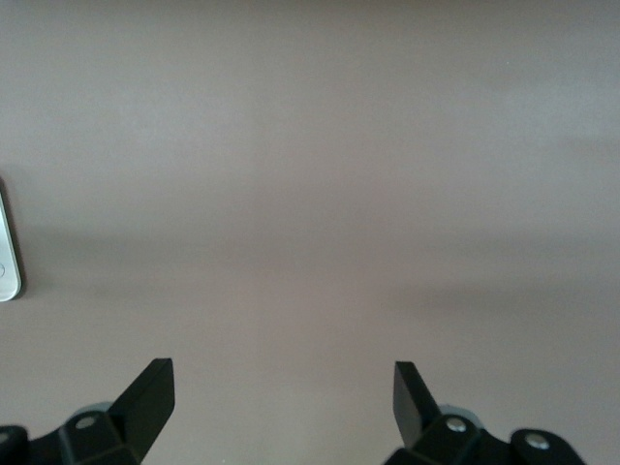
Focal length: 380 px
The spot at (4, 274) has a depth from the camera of 609 mm.
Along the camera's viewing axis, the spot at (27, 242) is 602 mm out.
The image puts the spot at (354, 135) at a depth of 536 mm.
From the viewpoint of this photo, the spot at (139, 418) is 120 mm away.
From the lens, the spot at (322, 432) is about 634 mm away.
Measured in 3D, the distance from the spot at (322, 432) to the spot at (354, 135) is 491 mm.
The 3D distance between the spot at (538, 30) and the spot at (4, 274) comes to 881 mm.
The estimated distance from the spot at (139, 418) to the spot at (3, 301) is 678 mm.
